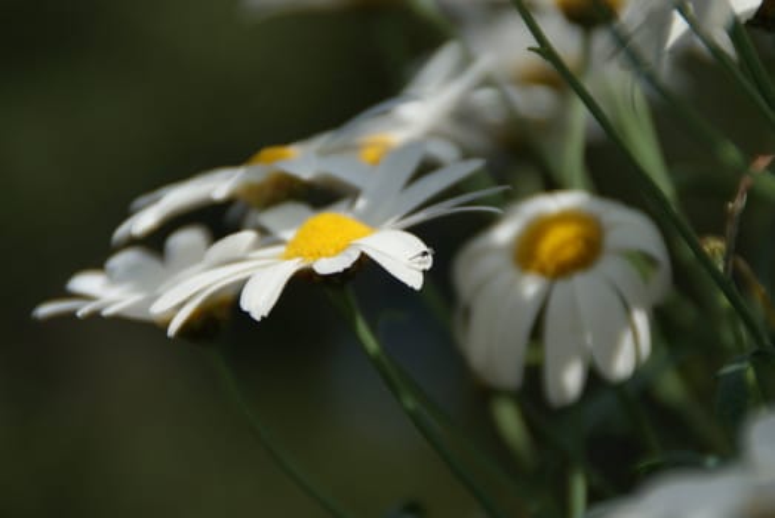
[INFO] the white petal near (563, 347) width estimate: 0.5 cm
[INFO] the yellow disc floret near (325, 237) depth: 25.3 cm
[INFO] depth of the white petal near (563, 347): 26.5 cm
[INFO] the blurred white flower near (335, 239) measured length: 4.4 cm
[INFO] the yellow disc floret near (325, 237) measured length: 1.1 cm
